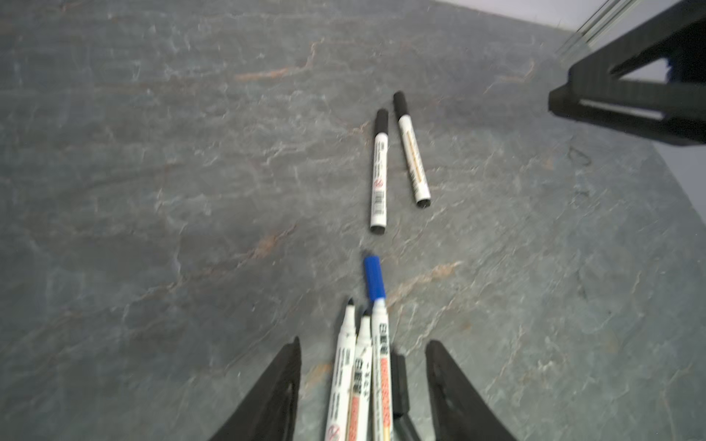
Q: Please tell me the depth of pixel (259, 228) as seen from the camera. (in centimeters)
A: around 20.7 centimeters
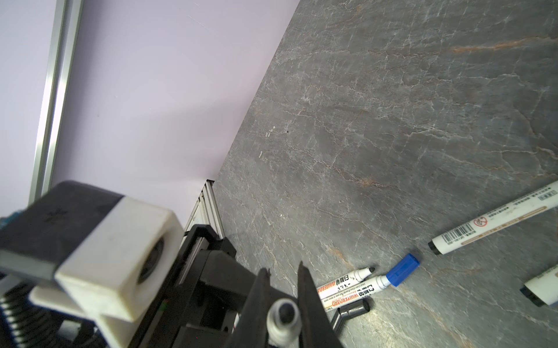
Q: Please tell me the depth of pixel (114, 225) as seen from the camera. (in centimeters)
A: around 7.0 centimeters
